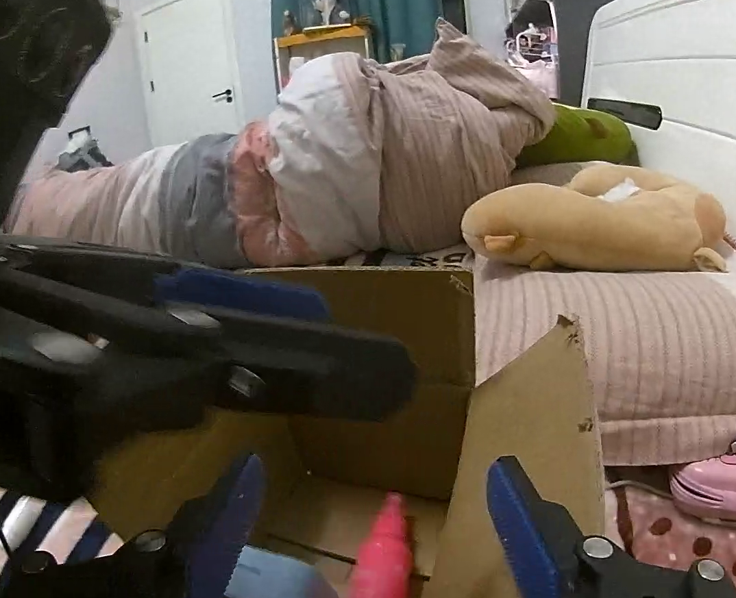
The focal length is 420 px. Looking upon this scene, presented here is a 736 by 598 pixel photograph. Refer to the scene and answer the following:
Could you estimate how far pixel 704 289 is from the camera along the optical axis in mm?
296

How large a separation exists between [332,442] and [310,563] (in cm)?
8.8

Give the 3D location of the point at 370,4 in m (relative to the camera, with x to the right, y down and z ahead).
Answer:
(0.015, -2.031, 2.375)

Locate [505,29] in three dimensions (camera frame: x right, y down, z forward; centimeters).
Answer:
(91.8, -187.9, 236.0)

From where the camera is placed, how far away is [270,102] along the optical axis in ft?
9.594

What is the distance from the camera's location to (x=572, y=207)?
413 millimetres

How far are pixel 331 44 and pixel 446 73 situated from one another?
234.6 cm

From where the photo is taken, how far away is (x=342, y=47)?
2.506 metres

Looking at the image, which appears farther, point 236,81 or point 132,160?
point 236,81

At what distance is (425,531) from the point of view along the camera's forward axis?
25.1cm

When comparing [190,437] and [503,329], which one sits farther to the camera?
[503,329]

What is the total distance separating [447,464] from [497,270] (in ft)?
0.944

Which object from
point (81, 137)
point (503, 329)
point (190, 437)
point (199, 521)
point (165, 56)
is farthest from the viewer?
point (165, 56)

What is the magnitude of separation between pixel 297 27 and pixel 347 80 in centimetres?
251.9

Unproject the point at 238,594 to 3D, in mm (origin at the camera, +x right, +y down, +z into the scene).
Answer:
(-58, 129, 146)

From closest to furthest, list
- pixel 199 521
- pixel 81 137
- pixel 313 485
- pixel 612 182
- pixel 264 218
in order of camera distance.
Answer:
1. pixel 199 521
2. pixel 313 485
3. pixel 612 182
4. pixel 264 218
5. pixel 81 137

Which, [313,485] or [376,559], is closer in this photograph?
[376,559]

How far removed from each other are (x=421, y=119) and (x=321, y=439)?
1.577 ft

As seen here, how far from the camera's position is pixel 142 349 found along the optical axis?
6.0 cm

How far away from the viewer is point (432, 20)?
7.786ft

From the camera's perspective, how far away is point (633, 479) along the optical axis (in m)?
0.253

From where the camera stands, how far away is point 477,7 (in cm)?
235.0

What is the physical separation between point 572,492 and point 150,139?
3.885m
